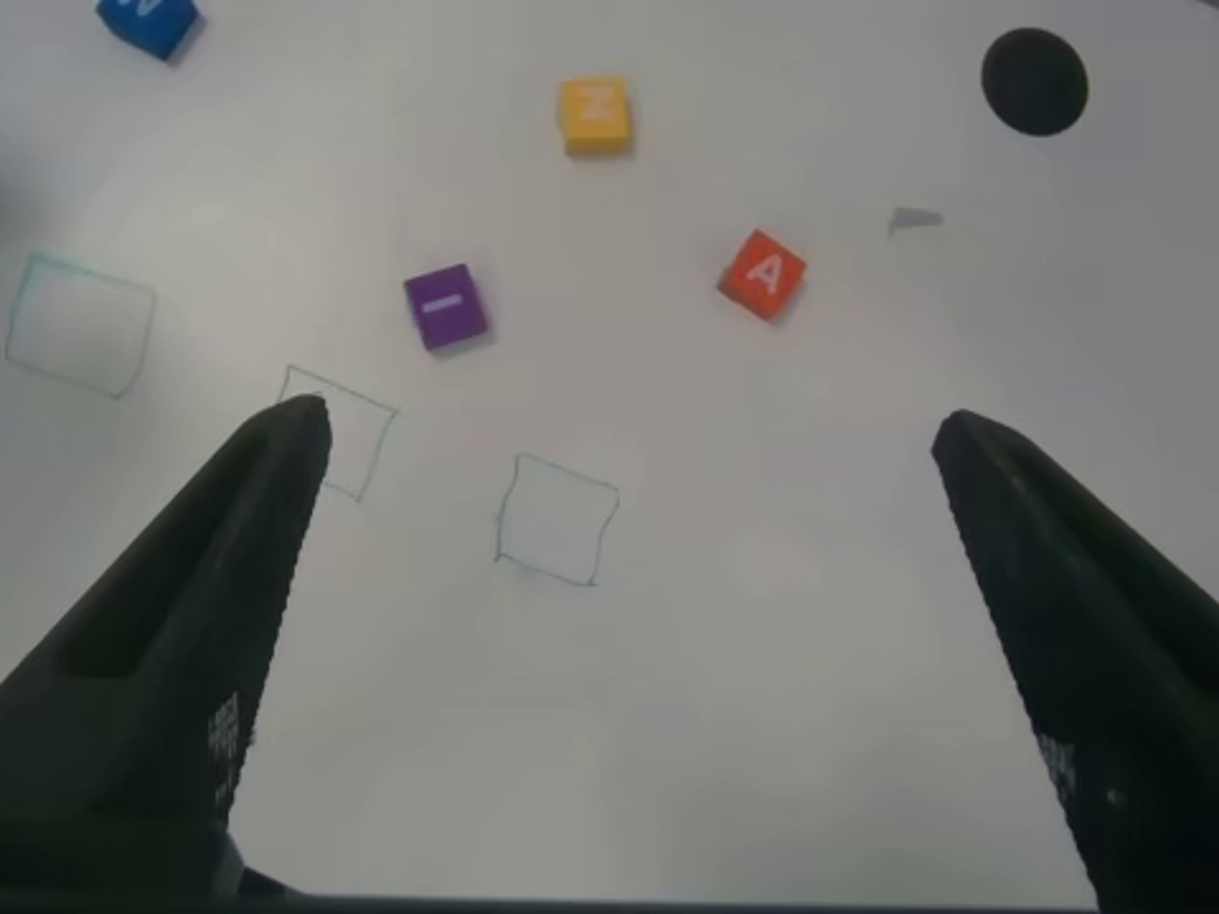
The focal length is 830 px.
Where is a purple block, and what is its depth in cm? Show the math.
Position in the image: (448, 305)
Edge pixels: (435, 273), (457, 341)
Apparent size = sqrt((457 - 435)^2 + (341 - 273)^2) = 71 px
Physical size: about 3.2 cm
Distance = focal length * physical size / apparent size = 830 * 3.2 / 71 = 37.4 cm
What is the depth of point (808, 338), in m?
0.40
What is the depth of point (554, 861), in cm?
36.4
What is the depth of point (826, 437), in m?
0.40
